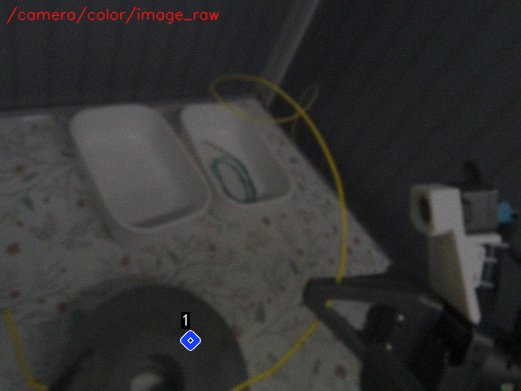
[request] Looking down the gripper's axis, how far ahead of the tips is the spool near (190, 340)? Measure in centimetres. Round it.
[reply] about 22 cm
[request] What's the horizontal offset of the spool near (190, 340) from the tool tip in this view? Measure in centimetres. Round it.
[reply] left 4 cm
